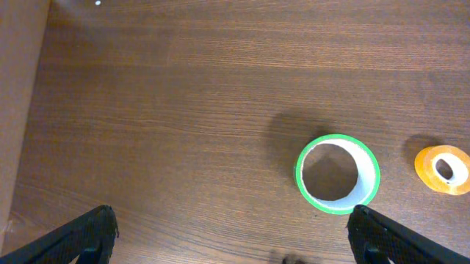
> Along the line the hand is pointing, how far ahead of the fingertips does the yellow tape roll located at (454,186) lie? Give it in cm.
It's 14.6 cm.
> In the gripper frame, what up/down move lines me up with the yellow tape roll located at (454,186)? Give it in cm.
The gripper should go 10.3 cm down.
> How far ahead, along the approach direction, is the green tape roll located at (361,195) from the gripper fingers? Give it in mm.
I'd say 140 mm.
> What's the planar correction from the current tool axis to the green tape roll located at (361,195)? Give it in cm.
You'd move 14.4 cm to the right and 11.0 cm down.
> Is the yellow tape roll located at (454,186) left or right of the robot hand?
Going by the photo, right.
